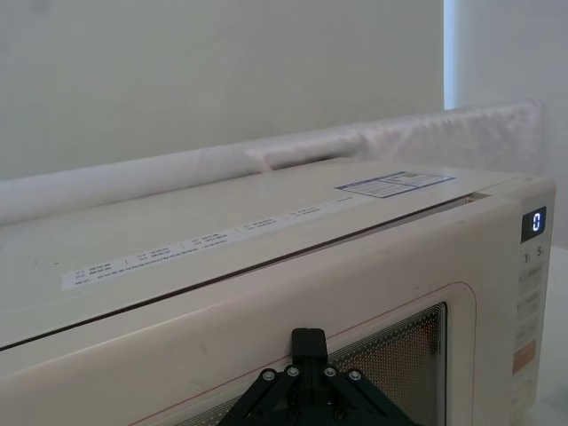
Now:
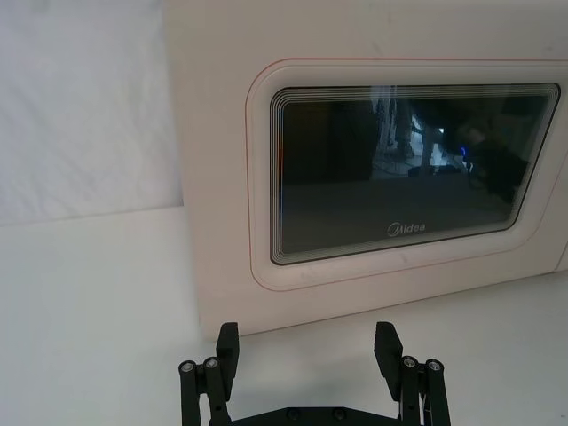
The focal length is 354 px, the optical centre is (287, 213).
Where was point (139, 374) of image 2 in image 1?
out of view
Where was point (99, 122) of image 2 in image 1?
out of view
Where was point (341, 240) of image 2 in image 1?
out of view
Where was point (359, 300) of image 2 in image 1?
out of view
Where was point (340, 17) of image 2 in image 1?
[134, 374]
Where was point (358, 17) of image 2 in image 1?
[161, 362]
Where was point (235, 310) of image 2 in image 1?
out of view
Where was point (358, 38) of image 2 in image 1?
[169, 381]
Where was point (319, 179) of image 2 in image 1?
out of view
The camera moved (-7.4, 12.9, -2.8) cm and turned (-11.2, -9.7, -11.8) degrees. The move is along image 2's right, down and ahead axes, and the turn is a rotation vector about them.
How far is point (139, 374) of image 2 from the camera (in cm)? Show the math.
Same point in image 1: out of view, so can't triangulate
Estimated depth: about 27.8 cm
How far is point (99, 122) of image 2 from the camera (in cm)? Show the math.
Same point in image 1: out of view, so can't triangulate
Estimated depth: about 43.9 cm
